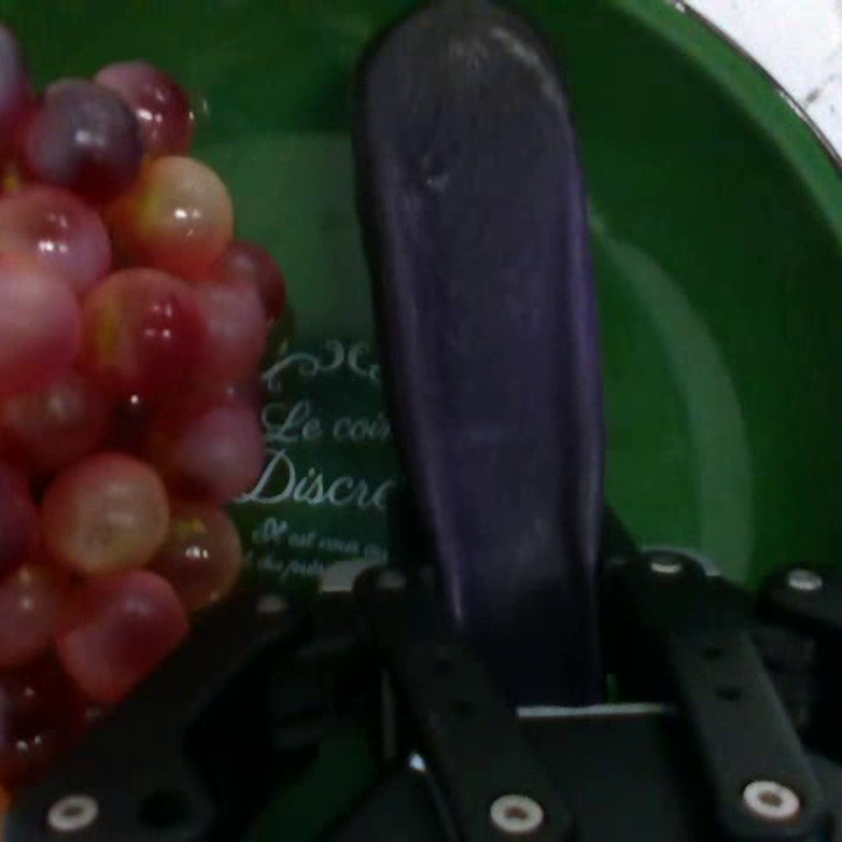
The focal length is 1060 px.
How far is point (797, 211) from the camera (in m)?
0.187
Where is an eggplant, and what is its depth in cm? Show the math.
Pixel: (490, 318)
Endpoints: (383, 363), (596, 343)
Span in pixels = √((596 − 383)² + (363 − 343)²) = 214 px
Actual span ≈ 3.4 cm
Depth = focal length × actual span / span in pixels = 1060 × 3.4 / 214 = 16.8 cm
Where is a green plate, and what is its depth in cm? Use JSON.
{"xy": [742, 351], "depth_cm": 20.1}
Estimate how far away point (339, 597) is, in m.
0.156
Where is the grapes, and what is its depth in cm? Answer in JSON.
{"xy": [25, 437], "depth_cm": 16.0}
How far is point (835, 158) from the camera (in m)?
0.184
